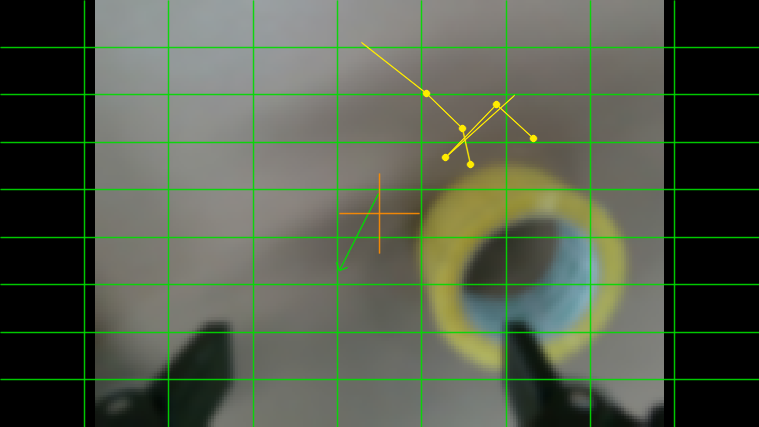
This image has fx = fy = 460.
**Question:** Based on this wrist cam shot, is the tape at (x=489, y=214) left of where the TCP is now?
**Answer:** no

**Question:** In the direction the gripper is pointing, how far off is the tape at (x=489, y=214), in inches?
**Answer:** 2.8

